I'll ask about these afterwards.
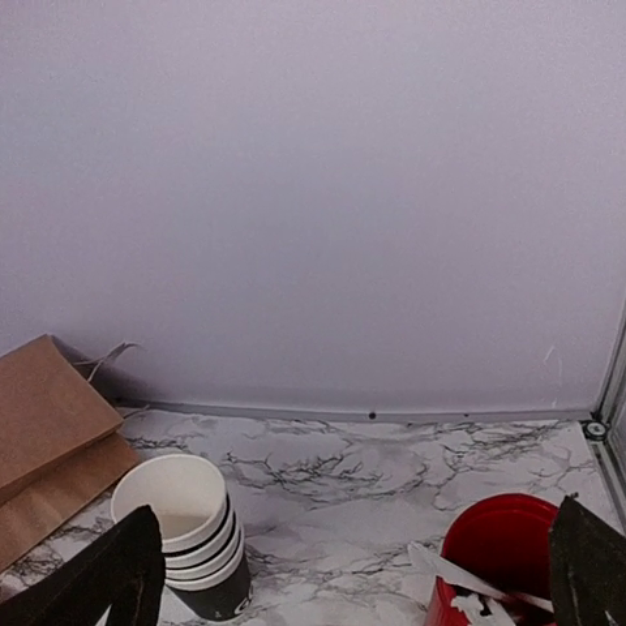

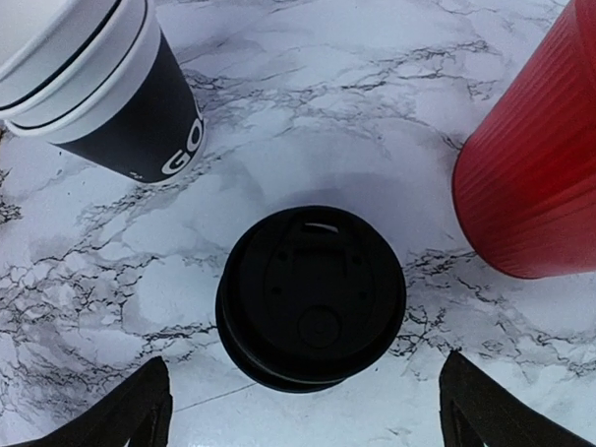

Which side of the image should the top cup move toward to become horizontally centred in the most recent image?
right
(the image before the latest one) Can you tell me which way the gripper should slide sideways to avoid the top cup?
right
